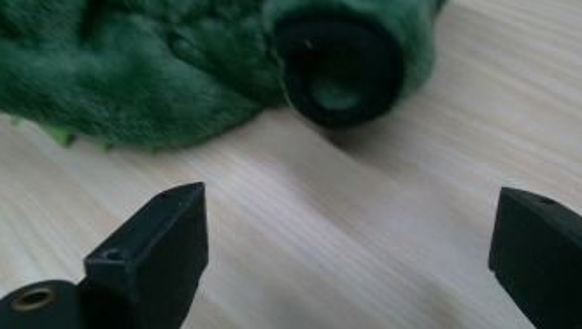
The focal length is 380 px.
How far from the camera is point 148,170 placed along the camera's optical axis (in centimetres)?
15.4

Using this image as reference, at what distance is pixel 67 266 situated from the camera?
135 mm

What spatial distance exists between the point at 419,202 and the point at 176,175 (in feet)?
0.307

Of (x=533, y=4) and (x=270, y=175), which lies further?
(x=533, y=4)

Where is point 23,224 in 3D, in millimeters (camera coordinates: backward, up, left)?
(-146, -23, 99)

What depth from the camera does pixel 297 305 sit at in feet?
0.397

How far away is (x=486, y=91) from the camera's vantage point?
0.161 metres

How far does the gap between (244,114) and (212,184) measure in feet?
0.107

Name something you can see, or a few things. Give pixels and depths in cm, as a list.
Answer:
- green plush cloth (158, 53): 13.9 cm

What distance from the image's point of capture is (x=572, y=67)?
6.49 inches

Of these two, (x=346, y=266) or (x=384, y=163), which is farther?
(x=384, y=163)

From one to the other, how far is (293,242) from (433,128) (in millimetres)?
74

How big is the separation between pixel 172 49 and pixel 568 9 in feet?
0.627

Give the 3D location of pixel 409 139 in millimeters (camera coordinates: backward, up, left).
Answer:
(-152, 10, -48)

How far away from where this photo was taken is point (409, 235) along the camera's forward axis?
0.130 m

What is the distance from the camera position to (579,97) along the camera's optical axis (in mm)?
156

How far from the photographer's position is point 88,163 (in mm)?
159

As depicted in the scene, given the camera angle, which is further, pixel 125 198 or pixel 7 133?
pixel 7 133
